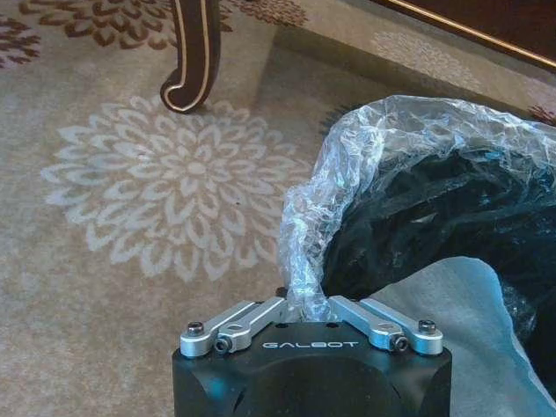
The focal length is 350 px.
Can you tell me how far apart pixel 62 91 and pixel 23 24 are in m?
0.244

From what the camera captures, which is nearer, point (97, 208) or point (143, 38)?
point (97, 208)

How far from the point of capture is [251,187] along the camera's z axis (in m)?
0.643

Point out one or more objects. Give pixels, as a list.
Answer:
- translucent liner (385, 138)

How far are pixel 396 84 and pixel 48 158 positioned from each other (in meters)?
0.983

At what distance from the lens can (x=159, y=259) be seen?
0.502 m

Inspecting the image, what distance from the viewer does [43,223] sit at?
487mm

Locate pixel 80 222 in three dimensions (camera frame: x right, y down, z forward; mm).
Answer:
(-284, 20, 504)

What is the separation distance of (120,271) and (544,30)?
2.345ft

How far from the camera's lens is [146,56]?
818 millimetres

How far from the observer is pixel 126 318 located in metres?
0.436

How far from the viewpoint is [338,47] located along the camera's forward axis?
1.172 meters

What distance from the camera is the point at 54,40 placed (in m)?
0.756

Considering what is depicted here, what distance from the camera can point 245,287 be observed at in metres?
0.510

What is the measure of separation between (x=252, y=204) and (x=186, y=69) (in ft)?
0.943

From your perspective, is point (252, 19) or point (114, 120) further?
point (252, 19)

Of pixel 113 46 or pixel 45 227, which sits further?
pixel 113 46

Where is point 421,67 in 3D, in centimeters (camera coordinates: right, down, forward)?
(53.0, -51.9, 127.7)
